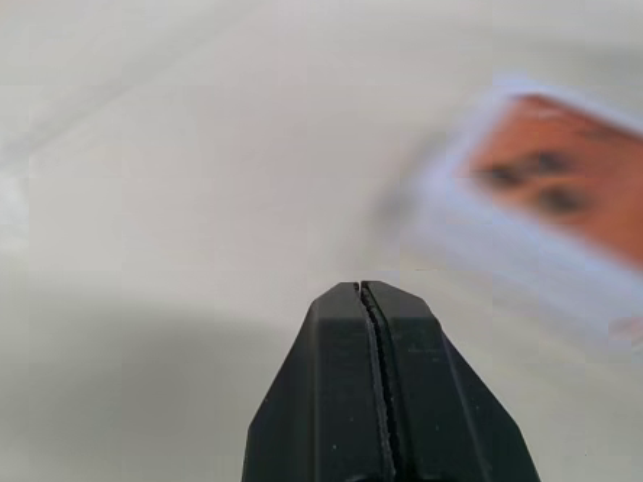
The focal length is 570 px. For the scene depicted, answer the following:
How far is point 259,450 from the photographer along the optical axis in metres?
0.063

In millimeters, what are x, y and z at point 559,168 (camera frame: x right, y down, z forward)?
(97, -30, 235)

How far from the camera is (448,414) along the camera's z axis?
0.063m

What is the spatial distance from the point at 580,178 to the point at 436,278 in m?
0.082

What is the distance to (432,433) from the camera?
2.40 inches

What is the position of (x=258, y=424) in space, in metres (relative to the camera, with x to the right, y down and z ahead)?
(-0.007, 0.022, 0.067)

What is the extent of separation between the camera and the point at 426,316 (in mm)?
77

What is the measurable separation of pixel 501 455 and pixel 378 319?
0.023m

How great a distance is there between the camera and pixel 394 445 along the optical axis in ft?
0.198

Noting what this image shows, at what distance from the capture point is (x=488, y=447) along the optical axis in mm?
61

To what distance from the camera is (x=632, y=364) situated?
184 millimetres

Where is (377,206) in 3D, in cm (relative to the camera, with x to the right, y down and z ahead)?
(2.1, -1.3, 21.7)

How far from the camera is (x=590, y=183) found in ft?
0.760

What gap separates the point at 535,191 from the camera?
0.225m

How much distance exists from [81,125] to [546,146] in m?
0.197
